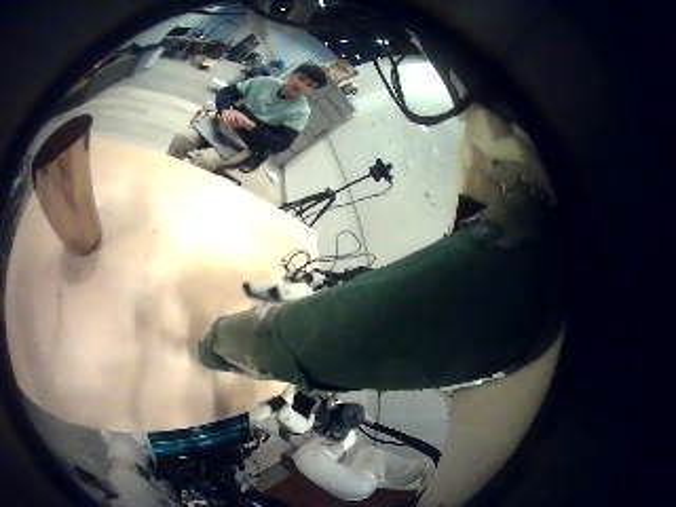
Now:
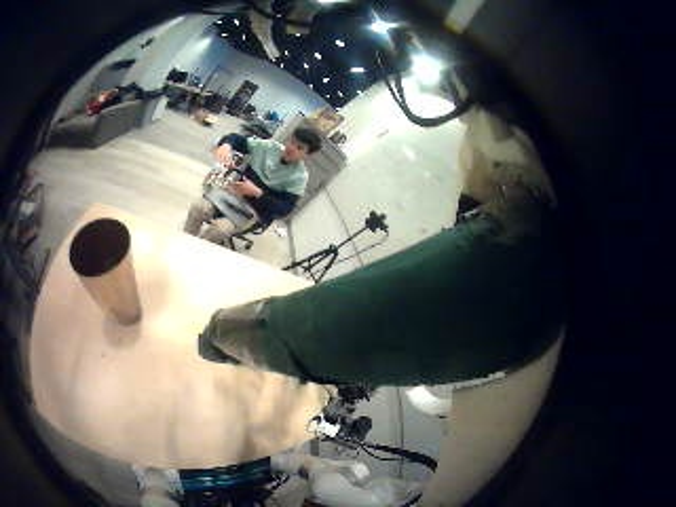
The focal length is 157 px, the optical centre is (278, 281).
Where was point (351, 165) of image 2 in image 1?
[359, 118]
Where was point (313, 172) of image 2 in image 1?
[316, 114]
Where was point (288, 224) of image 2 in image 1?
[281, 171]
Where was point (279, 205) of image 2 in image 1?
[275, 138]
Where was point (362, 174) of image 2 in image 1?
[369, 127]
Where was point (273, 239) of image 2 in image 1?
[263, 181]
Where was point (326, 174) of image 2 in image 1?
[329, 123]
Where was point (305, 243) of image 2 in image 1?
[298, 188]
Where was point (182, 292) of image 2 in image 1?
[151, 214]
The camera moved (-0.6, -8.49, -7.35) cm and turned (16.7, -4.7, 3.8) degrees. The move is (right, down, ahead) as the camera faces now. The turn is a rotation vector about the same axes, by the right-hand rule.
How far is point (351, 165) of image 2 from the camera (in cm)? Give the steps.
Same point in image 1: (359, 118)
Lens distortion: too large to triangulate
Depth ≈ 166.1 cm
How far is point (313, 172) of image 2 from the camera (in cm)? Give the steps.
Same point in image 1: (316, 114)
Lens distortion: too large to triangulate
Depth ≈ 186.0 cm
